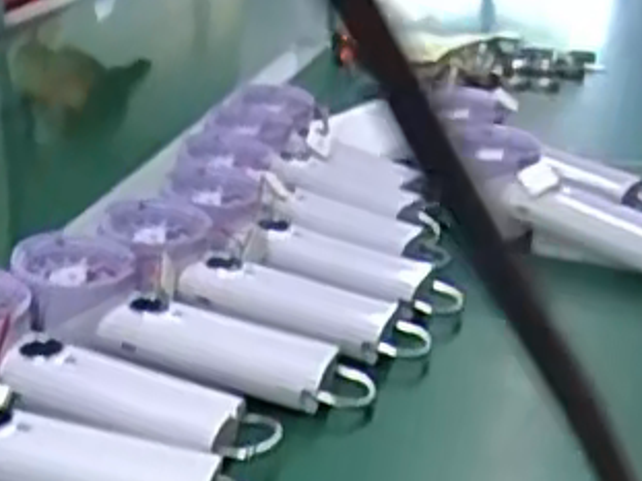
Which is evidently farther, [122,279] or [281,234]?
[281,234]

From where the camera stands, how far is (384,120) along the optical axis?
0.97m

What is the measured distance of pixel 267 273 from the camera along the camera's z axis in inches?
26.53

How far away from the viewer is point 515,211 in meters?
0.80

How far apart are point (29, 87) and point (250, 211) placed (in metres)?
2.26

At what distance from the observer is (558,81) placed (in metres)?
1.25

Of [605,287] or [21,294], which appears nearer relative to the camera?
[21,294]

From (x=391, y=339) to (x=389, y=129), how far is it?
33.0cm

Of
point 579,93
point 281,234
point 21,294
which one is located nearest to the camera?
point 21,294

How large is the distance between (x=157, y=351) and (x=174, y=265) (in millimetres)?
74

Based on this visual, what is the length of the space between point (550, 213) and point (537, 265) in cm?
4.3

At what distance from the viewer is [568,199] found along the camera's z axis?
0.78m

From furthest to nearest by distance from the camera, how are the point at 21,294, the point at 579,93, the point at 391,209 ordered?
the point at 579,93 > the point at 391,209 > the point at 21,294

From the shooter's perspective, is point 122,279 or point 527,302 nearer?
point 122,279

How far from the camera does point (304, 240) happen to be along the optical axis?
72.1 centimetres

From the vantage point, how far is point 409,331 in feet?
2.18

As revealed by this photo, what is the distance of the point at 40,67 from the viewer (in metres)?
2.86

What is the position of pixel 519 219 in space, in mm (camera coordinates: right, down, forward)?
(132, -14, 797)

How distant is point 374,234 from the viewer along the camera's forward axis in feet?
2.48

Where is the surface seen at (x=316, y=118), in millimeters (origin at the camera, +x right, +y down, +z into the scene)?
(-3, -94, 924)

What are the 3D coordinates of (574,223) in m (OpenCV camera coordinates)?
(0.163, -0.011, 0.772)

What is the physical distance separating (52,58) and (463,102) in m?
2.09

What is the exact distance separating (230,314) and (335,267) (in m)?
0.09
